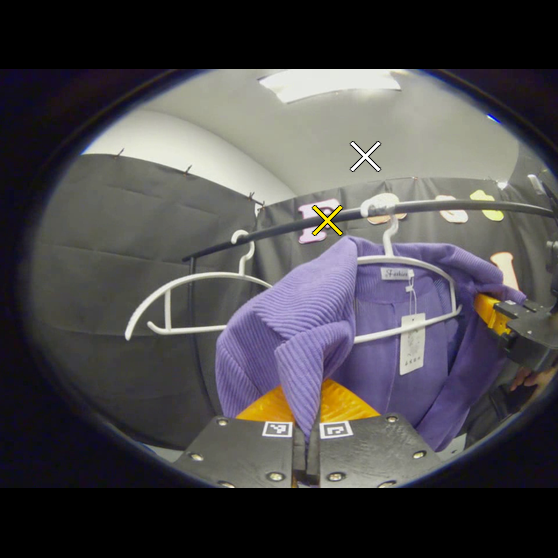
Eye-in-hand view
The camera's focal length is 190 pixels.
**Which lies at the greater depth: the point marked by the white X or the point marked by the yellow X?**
The point marked by the white X

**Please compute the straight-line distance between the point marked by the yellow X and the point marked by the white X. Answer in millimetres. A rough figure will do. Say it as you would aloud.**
Two thousand four hundred thirty-eight millimetres

